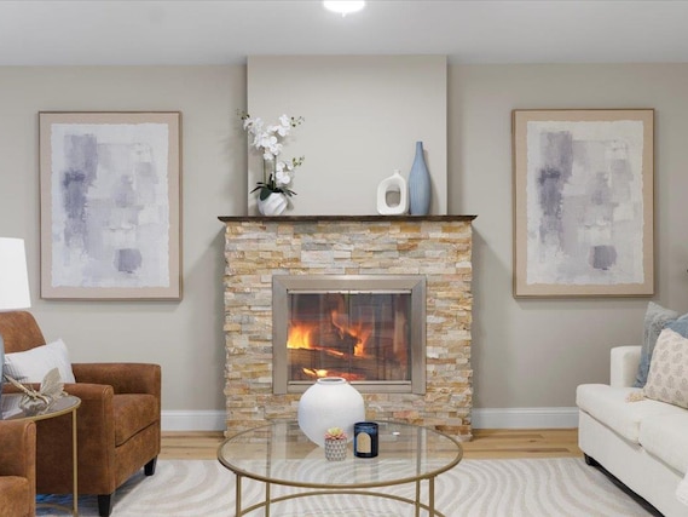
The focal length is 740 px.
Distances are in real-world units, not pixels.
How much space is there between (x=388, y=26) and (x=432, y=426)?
8.12 feet

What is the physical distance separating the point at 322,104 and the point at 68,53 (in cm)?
168

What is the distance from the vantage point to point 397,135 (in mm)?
4965

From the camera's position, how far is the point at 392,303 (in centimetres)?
479

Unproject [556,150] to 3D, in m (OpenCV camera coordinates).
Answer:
(1.47, -0.75, 5.13)

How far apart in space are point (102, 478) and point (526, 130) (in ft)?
11.5

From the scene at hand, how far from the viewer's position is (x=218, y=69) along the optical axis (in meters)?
5.16

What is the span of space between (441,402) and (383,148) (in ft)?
5.60

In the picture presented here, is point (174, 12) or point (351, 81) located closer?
point (174, 12)

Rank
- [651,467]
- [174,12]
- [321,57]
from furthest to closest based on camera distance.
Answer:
[321,57] → [174,12] → [651,467]

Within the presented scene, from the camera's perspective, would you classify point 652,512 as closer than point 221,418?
Yes

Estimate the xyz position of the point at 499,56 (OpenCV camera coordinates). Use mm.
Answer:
(1046, -1354, 4968)

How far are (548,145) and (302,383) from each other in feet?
7.65

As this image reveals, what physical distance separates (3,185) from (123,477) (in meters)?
2.61

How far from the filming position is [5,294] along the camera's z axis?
2.88 m

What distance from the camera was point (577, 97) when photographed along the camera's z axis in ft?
17.0

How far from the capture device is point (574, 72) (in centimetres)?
517

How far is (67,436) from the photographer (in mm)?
3257

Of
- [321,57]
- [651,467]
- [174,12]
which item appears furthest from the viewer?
[321,57]

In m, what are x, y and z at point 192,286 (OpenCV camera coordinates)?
(-1.05, 0.19, 5.15)

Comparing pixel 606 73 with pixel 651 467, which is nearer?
pixel 651 467

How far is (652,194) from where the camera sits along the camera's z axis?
509cm

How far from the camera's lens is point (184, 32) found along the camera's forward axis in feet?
14.6
